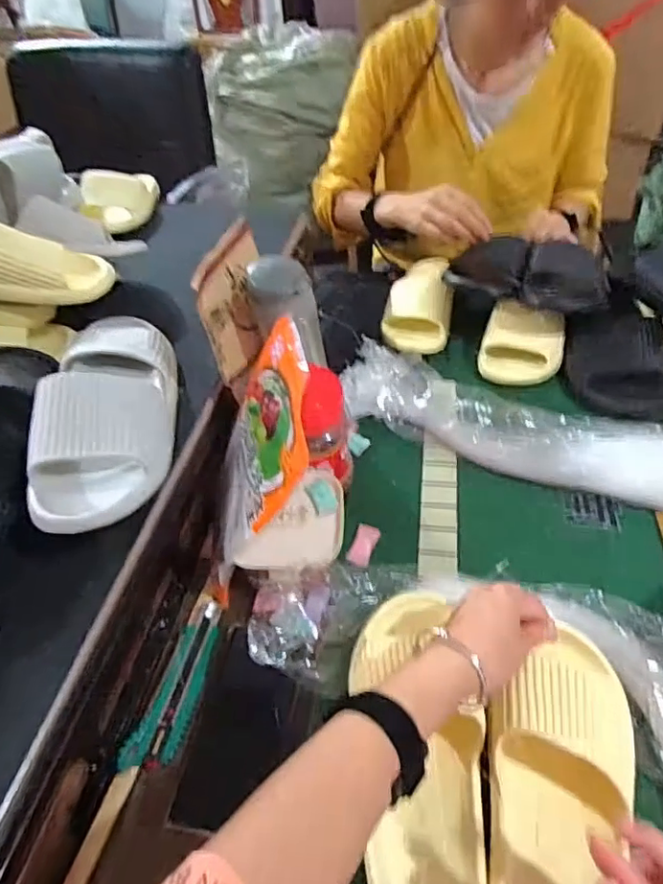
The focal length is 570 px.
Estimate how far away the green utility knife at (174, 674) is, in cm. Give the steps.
Edge pixels: (213, 600), (122, 772)
Actual size across the view ≈ 17.5 cm
Size in pixels = √((213 - 122)² + (772 - 600)²) = 195 px
Distance from the camera = focal length · actual size / size in pixels = 570 · 17.5 / 195 = 51.2 cm
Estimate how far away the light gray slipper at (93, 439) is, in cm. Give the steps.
Edge pixels: (113, 317), (96, 529)
Actual size across the view ≈ 20.7 cm
Size in pixels = √((113 - 96)² + (529 - 317)²) = 213 px
Distance from the camera = focal length · actual size / size in pixels = 570 · 20.7 / 213 = 55.4 cm
